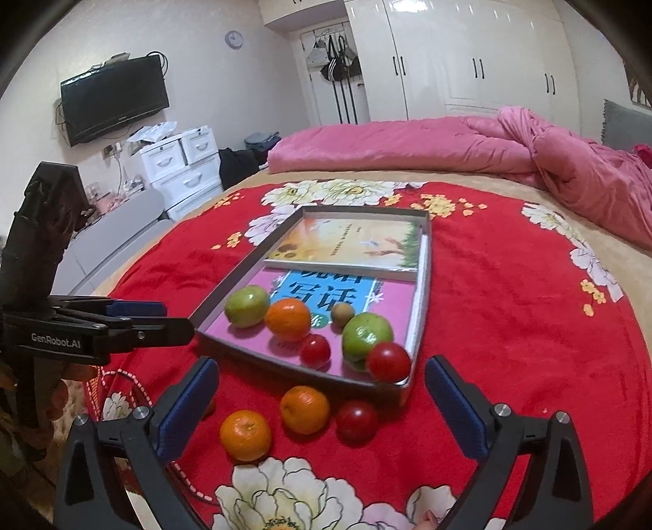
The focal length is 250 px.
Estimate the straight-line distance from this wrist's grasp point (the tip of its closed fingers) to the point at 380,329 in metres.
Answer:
0.073

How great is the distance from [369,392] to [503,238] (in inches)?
11.85

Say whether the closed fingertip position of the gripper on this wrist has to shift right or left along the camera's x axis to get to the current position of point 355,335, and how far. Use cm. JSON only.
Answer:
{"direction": "right", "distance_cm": 2.4}

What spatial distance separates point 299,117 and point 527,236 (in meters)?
3.288

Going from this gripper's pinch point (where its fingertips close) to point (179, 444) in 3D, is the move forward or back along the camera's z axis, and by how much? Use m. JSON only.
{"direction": "back", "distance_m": 0.067}

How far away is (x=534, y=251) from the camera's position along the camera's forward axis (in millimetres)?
255

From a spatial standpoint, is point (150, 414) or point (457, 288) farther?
point (457, 288)

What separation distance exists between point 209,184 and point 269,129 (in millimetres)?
1383

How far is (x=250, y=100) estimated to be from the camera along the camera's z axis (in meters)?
1.948

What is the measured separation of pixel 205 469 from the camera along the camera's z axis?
0.148m

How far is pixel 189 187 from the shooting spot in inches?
51.32

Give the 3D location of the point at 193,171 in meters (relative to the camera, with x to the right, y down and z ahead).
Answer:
(-0.817, -0.714, 1.304)

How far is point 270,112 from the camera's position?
88.60 inches

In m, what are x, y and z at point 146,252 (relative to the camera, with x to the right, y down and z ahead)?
(-0.414, -0.078, 0.475)

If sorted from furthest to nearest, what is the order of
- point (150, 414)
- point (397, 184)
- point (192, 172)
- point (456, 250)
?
point (192, 172) → point (397, 184) → point (456, 250) → point (150, 414)

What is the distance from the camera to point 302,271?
0.327m

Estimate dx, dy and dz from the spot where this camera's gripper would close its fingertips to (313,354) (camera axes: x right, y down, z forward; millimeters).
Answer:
(-9, 19, 68)

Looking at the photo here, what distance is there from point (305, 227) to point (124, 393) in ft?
1.221

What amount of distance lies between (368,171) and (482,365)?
67.2 centimetres

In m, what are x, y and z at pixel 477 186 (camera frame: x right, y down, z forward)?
(0.381, -0.245, 0.498)

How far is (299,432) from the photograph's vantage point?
0.163 m

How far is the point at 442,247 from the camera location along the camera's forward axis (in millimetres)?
316

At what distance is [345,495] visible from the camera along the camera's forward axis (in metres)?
0.125

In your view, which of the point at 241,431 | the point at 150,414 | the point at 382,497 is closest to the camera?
the point at 150,414

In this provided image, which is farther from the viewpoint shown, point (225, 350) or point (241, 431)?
point (225, 350)

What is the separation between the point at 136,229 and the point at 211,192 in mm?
597

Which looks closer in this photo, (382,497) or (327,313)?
(382,497)
